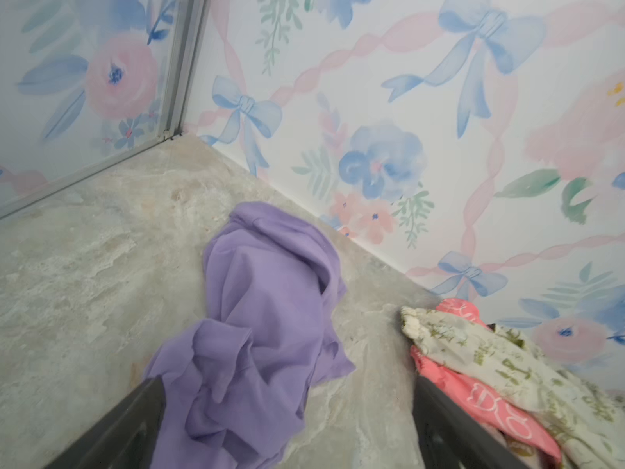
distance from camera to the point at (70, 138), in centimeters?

I'd estimate 32.9 cm.

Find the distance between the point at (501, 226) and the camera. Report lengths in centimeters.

About 53.9 cm.

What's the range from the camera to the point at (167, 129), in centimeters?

Around 51.2 cm.

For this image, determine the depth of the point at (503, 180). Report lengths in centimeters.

Estimated at 49.7 cm.

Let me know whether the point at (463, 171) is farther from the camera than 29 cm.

yes

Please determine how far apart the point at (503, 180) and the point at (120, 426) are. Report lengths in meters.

Just about 0.593 m.

